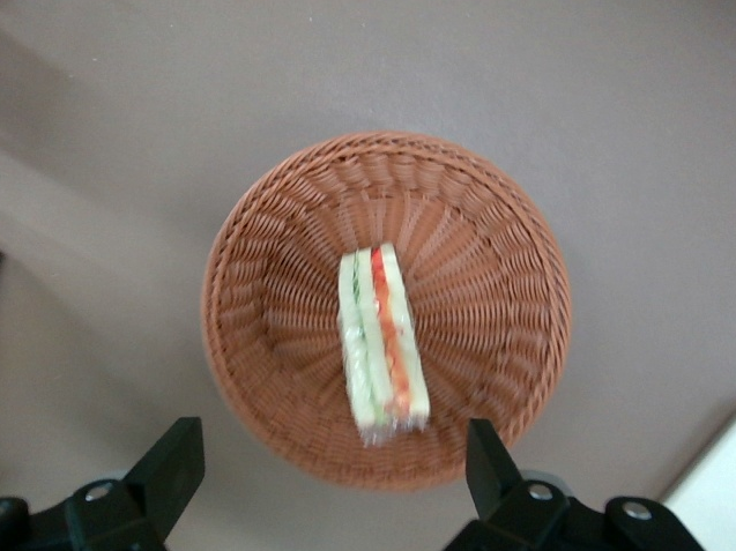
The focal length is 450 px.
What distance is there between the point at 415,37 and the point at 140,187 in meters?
0.278

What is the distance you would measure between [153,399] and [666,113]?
1.738 ft

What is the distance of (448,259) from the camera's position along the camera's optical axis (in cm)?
38.3

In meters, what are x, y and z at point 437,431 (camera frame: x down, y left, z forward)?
(0.140, -0.062, 0.398)

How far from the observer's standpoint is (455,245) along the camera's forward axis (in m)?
0.381

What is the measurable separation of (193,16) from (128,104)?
0.096m

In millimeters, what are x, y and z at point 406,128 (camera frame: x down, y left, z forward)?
(-125, -33, 383)

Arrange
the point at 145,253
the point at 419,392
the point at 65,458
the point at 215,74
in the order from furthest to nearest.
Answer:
the point at 65,458
the point at 145,253
the point at 215,74
the point at 419,392

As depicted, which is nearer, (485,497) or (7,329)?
(485,497)

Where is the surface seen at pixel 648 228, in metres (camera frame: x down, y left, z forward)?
(-0.040, -0.237, 0.375)

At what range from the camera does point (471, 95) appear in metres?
0.374

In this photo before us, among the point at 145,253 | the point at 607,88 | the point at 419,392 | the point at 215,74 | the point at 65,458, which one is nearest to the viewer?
the point at 419,392

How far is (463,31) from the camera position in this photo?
0.367 m

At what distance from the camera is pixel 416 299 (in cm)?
38.8

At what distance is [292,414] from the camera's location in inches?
15.60

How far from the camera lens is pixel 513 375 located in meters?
0.375

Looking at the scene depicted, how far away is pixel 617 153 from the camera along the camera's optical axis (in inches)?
14.51

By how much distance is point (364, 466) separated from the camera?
38.7cm

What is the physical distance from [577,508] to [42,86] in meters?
0.514

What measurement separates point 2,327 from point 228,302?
264 millimetres

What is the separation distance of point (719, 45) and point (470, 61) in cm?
19.0
